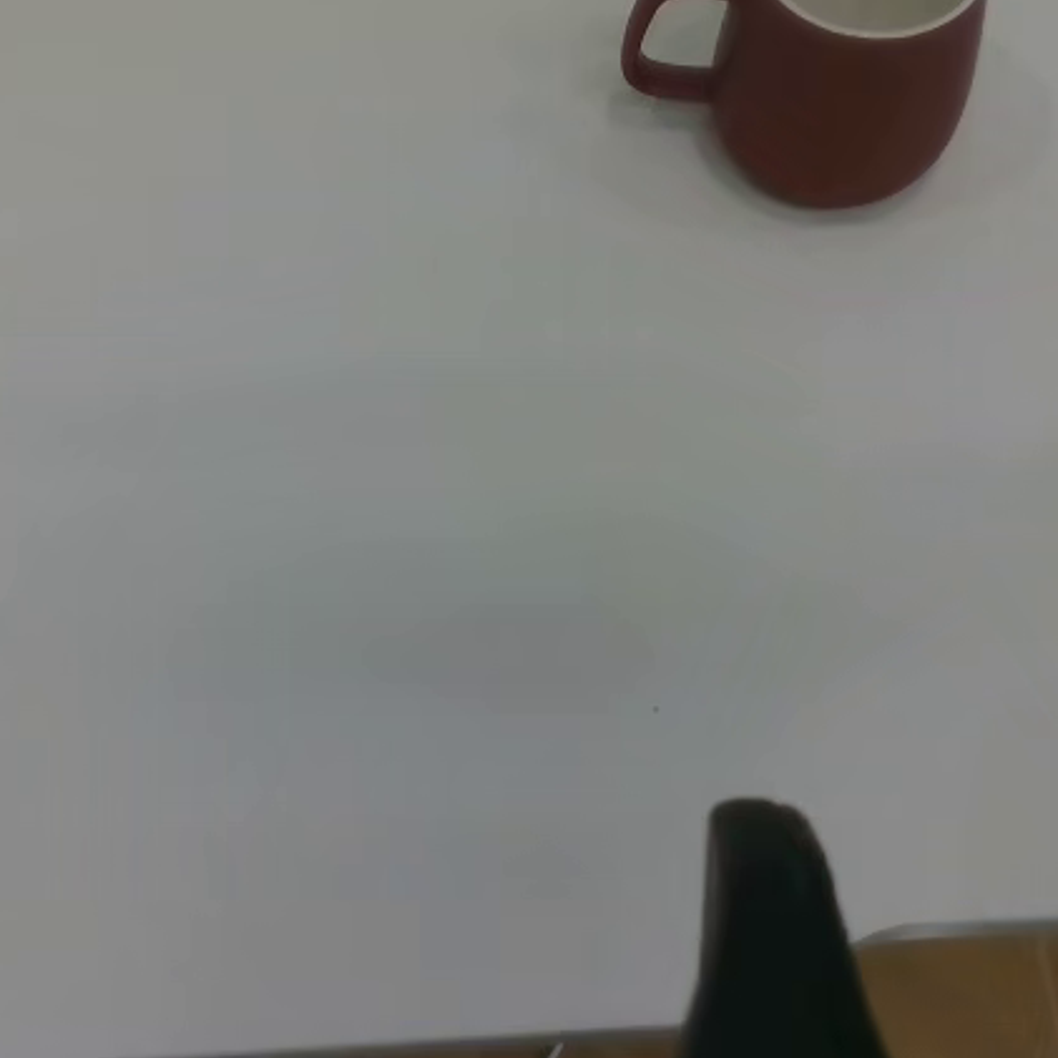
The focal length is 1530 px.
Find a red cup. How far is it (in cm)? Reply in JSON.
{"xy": [838, 79], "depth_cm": 51.2}
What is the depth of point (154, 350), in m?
0.553
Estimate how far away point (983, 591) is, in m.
0.512
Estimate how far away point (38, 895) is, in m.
0.466
